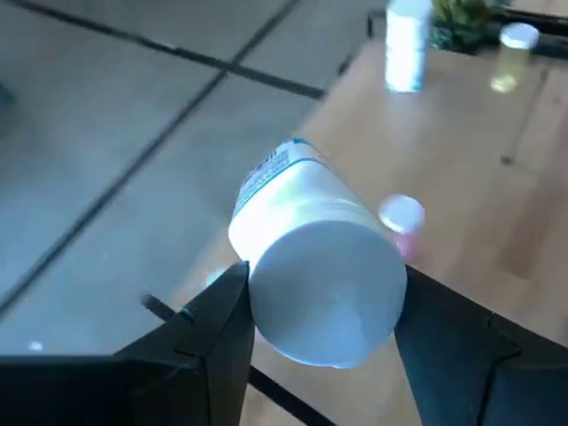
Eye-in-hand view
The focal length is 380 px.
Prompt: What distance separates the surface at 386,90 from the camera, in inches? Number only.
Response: 16.5

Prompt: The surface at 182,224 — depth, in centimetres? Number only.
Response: 160.7

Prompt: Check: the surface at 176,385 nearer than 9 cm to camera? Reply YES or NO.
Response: YES

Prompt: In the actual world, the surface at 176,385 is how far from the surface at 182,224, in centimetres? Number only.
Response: 161.1

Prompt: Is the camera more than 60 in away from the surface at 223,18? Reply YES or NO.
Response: YES

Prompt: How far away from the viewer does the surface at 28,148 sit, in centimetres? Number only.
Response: 212.2

